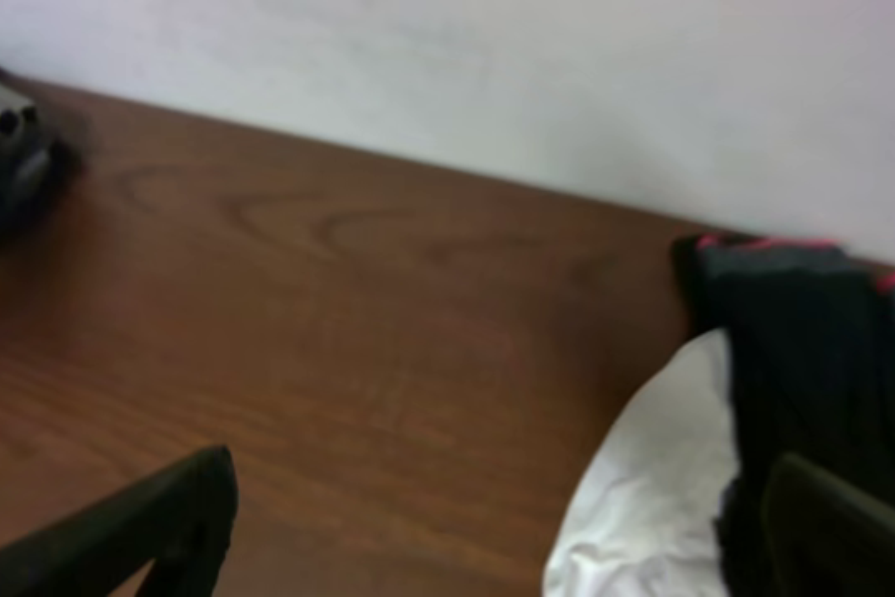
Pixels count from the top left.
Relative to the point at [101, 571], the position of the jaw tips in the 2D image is higher.
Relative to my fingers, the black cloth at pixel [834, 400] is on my right.
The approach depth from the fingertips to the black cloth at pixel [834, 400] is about 248 mm.
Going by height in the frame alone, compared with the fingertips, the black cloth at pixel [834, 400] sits higher.
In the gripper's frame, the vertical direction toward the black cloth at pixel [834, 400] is down.
